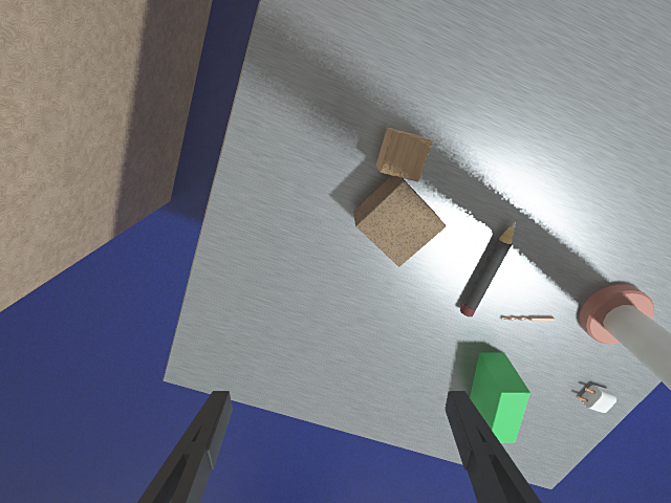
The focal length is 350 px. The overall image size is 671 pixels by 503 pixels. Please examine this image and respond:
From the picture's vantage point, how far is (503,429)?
19.56 inches

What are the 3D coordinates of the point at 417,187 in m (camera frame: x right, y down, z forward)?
(0.102, -0.080, 0.437)

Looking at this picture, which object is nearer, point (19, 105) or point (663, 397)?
point (19, 105)

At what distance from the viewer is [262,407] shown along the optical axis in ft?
1.933

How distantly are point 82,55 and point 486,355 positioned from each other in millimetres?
781

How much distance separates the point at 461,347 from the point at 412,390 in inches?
4.33

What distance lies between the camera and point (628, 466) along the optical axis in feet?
5.613

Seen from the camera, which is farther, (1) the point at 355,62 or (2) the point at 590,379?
(2) the point at 590,379

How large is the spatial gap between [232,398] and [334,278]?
28.1cm

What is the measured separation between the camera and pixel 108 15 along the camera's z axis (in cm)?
58.0

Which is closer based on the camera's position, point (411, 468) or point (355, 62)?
point (355, 62)

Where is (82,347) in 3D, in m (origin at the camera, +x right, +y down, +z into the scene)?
(-1.016, 0.385, 1.419)

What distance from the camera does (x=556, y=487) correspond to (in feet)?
5.827

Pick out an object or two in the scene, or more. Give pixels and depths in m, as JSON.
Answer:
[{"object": "cube", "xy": [403, 154], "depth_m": 0.377}, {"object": "marker", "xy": [488, 271], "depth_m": 0.466}, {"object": "charger", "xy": [598, 398], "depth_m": 0.550}, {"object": "box", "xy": [397, 220], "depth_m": 0.397}]

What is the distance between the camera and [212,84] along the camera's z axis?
1.028m

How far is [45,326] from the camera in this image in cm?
137.7

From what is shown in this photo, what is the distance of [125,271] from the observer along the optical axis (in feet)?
4.197

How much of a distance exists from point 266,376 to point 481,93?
1.617 feet
